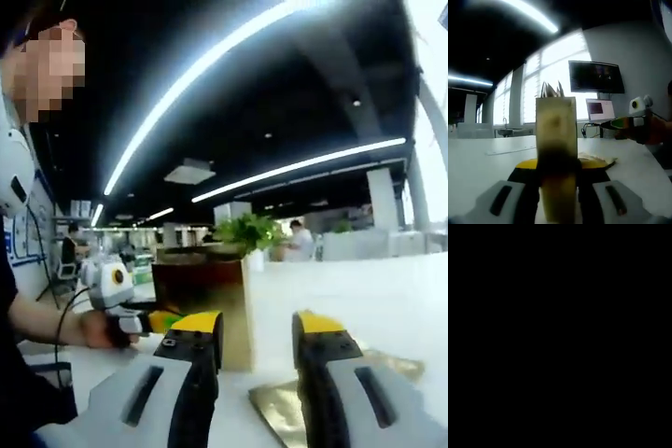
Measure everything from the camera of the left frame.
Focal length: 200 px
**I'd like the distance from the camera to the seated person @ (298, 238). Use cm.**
290 centimeters.

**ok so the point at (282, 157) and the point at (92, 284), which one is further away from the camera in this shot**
The point at (282, 157).

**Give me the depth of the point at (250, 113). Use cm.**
275 centimeters.

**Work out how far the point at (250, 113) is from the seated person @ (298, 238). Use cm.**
212 centimeters.

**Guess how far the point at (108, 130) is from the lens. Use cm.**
268 centimeters.

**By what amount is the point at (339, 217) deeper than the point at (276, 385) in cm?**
455 centimeters.

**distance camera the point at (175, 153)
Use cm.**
374 centimeters.

